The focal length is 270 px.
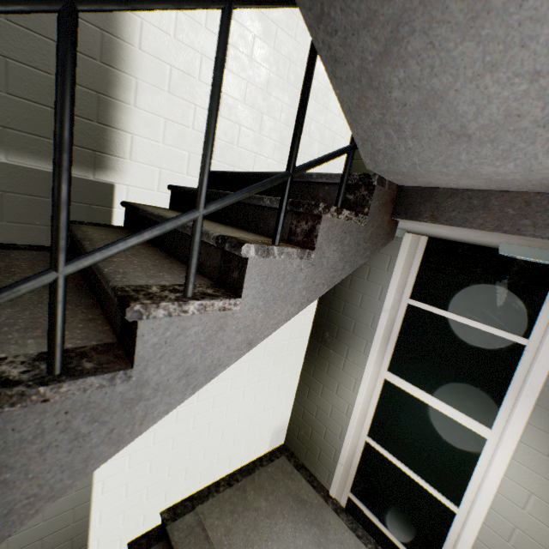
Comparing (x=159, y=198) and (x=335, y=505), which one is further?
(x=335, y=505)

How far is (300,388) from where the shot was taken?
154 inches

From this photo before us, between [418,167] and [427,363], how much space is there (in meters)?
2.54

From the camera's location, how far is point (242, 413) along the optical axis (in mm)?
3346

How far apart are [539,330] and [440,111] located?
7.90ft

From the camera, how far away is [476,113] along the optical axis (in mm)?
698

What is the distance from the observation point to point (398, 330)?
3.05 m

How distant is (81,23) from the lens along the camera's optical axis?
1.53 m

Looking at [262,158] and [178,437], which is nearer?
[262,158]

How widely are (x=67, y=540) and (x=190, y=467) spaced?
1.10 m

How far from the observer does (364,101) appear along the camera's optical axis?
2.78ft

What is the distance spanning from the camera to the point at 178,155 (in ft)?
6.73

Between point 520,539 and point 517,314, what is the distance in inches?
69.6

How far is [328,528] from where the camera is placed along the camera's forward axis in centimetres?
308

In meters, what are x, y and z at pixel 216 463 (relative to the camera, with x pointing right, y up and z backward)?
(-0.70, -2.27, -3.30)

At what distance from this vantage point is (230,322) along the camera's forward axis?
87cm

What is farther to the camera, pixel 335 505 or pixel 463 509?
pixel 335 505

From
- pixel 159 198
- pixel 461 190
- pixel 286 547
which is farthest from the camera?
pixel 286 547

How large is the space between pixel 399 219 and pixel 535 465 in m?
2.37

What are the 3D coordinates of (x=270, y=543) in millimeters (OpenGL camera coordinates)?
(-40, -2778, -2836)

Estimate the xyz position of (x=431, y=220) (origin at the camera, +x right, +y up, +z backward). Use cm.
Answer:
(69, 23, -120)

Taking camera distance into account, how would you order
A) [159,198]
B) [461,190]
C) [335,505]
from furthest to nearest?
[335,505] > [159,198] > [461,190]

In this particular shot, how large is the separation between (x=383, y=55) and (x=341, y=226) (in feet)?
1.79
